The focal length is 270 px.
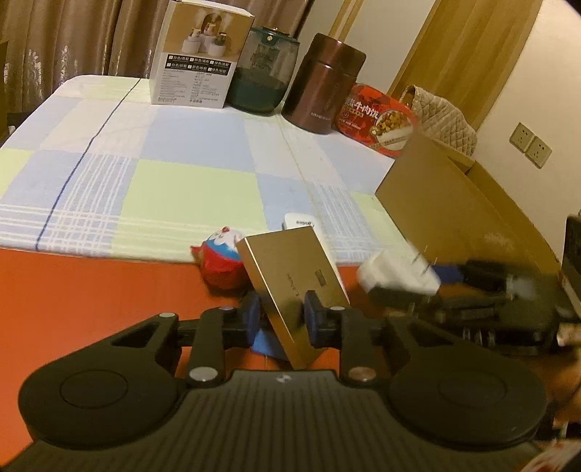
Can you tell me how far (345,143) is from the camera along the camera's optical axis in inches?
21.42

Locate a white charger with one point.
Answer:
[396,276]

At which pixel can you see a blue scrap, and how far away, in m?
[263,345], 0.184 m

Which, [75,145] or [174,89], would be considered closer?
[75,145]

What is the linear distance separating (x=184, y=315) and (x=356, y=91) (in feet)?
1.820

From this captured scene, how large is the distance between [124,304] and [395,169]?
1.250 feet

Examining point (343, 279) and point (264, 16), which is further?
point (264, 16)

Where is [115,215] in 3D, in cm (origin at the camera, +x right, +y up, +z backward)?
(-15.2, 1.4, -21.3)

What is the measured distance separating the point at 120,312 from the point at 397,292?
19.6cm

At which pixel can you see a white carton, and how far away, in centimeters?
(202, 58), 35.5 centimeters

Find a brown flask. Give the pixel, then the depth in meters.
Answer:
(323, 84), 0.451 meters

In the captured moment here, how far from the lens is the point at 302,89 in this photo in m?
0.469

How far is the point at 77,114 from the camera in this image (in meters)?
0.288

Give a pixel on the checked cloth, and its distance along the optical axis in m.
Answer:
(182, 174), 0.285 m

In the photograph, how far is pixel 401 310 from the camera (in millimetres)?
168

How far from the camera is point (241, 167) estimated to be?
33.7 centimetres

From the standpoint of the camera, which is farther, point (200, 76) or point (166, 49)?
point (200, 76)

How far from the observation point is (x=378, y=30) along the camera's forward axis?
629 mm

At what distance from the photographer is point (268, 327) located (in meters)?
0.197

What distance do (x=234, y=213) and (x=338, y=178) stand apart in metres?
0.203

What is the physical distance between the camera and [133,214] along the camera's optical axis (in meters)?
0.222

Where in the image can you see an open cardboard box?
(454, 203)

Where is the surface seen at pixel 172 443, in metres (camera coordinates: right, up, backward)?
(-0.021, -0.040, -0.036)
